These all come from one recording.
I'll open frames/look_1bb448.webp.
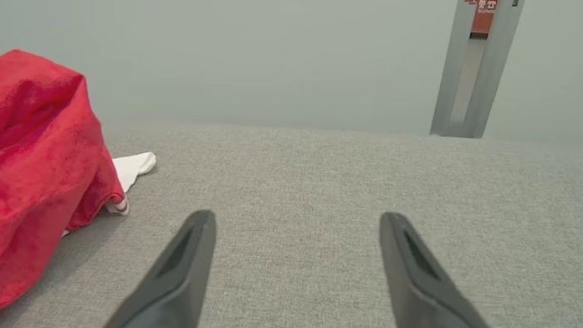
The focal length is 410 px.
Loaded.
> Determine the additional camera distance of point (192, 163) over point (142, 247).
10.5 centimeters
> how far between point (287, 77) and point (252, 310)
54.7 centimeters
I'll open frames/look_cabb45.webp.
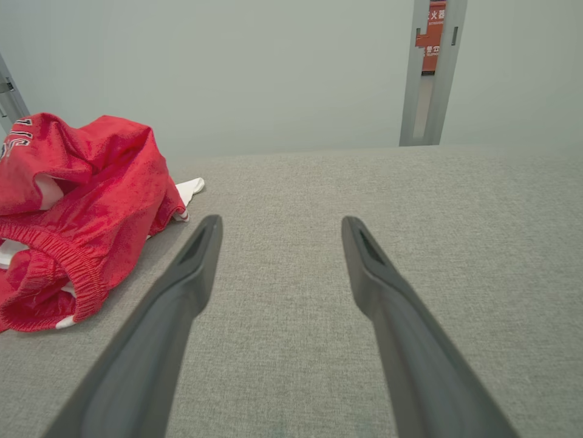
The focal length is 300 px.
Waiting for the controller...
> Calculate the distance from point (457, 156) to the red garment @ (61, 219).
45.2 centimeters
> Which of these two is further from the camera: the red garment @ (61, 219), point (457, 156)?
point (457, 156)
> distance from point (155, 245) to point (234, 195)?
10.7 centimeters
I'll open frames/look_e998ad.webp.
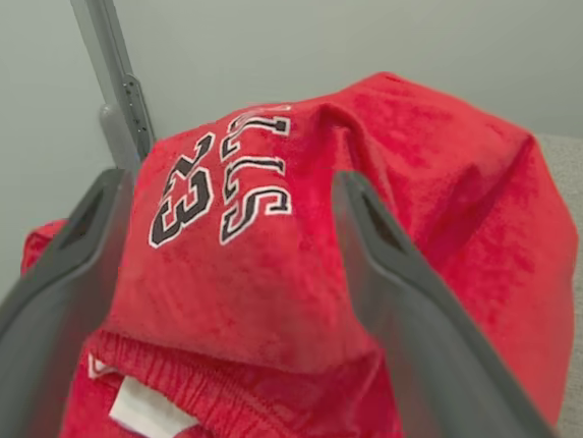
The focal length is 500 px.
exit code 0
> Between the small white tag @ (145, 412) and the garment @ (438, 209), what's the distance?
12.5 centimeters
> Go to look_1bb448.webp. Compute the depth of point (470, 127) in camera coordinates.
74.7 centimeters
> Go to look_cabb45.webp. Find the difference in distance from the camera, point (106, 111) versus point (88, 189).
45.7 centimeters
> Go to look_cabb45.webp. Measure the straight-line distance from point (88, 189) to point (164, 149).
55.9 centimeters
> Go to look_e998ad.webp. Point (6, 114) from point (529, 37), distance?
61.1 centimeters
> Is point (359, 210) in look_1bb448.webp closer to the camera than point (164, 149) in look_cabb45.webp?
yes
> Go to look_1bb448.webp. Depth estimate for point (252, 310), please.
22.8 centimeters
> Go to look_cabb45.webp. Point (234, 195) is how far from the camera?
35.2 centimeters
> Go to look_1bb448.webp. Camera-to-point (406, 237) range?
9.5 centimeters
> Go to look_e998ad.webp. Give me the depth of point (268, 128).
14.5 centimeters
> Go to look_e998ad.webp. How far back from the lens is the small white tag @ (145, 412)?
18.4 centimeters
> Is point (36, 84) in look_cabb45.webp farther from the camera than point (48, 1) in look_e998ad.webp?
yes
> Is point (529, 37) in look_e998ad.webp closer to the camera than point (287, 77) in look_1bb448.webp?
yes
